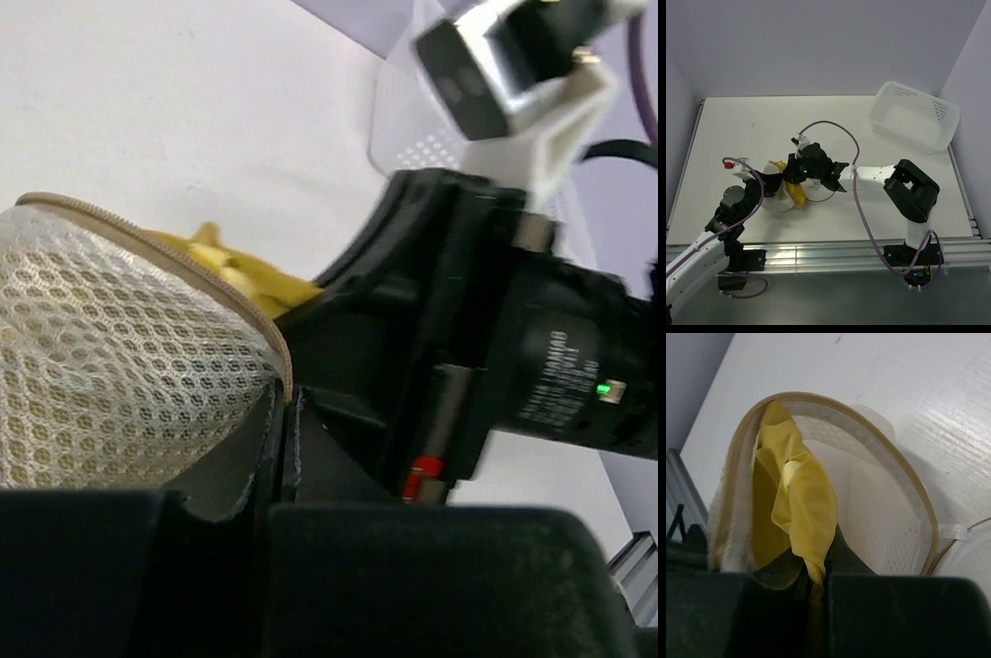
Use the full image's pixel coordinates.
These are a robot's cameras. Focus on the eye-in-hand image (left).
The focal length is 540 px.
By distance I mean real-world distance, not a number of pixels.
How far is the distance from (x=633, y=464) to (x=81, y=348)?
791mm

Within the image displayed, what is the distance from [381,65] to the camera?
73.3cm

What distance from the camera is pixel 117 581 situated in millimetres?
31

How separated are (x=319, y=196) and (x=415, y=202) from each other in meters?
0.34

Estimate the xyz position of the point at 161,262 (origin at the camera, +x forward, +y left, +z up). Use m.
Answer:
(0.132, 0.042, 0.016)

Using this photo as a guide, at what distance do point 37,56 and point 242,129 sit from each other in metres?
0.16

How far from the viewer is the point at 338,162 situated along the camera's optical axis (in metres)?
0.54

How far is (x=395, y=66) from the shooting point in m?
0.60

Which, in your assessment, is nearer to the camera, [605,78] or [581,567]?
[581,567]

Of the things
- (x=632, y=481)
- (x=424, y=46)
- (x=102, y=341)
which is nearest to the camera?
(x=102, y=341)

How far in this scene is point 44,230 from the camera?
5.09 inches

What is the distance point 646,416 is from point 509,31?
0.410ft

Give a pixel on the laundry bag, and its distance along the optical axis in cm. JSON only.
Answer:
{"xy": [53, 356], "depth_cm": 12.7}

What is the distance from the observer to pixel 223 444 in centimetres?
9.9

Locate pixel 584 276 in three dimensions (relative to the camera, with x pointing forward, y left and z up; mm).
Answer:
(178, -84, 17)

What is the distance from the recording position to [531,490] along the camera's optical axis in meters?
0.55

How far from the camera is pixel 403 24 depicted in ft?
2.30

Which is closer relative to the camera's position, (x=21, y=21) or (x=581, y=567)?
(x=581, y=567)
